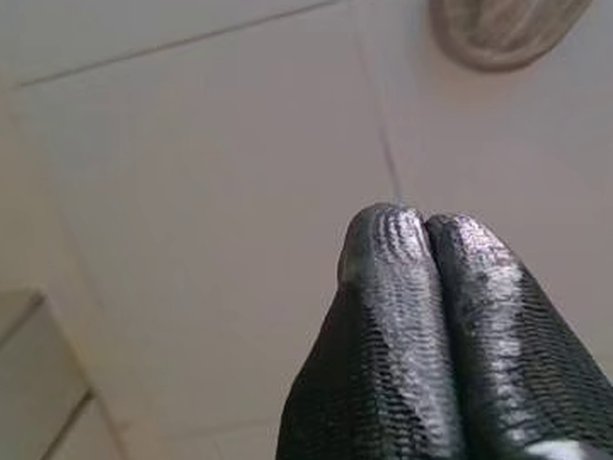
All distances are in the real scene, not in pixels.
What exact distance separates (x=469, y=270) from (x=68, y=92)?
13.74 inches

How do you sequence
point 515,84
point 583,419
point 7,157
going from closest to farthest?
point 583,419, point 515,84, point 7,157

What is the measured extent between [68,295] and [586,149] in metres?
0.32

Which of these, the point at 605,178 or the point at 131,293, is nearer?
the point at 605,178

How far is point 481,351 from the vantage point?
63mm

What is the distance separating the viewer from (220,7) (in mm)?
345

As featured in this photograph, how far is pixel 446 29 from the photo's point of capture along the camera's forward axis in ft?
0.99

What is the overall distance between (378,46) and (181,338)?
0.22 metres

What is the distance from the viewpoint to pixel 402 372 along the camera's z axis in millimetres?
62

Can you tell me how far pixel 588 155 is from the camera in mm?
351

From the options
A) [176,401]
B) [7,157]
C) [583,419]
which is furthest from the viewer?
[176,401]

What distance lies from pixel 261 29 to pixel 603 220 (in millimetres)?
212

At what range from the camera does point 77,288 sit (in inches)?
17.21

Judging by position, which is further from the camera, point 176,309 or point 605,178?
point 176,309

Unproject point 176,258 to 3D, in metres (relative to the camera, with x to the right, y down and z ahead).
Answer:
(-0.075, 0.016, 0.417)

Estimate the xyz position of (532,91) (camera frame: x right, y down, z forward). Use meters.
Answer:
(0.115, -0.071, 0.338)

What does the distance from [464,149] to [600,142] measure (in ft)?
0.24

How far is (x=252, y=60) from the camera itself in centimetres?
35.4

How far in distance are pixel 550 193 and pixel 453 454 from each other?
33.0cm

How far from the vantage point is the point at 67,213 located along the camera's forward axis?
415mm

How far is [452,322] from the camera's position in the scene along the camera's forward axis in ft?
0.22

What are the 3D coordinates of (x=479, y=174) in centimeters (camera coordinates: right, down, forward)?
(9.3, -3.0, 36.3)
